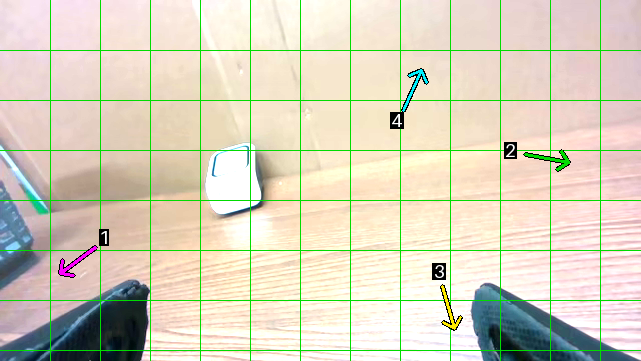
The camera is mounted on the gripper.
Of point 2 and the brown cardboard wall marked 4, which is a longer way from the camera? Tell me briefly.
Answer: Looks like the brown cardboard wall marked 4.
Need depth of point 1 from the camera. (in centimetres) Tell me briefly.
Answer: Roughly 54.5 cm.
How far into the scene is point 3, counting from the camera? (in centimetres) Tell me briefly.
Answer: Approximately 27.5 cm.
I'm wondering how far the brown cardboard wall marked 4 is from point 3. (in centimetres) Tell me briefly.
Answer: approx 41.1 cm
